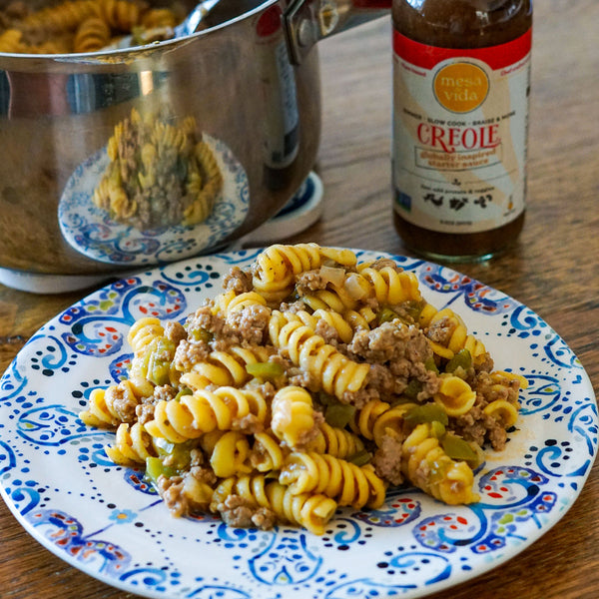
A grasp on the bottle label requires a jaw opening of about 0.057 metres.
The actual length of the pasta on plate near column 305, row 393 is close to 0.162 metres.
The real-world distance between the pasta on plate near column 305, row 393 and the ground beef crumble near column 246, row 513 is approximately 0.047 metres.
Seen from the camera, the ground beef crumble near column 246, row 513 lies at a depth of 0.526 metres.
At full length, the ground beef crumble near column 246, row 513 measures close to 0.021 metres.
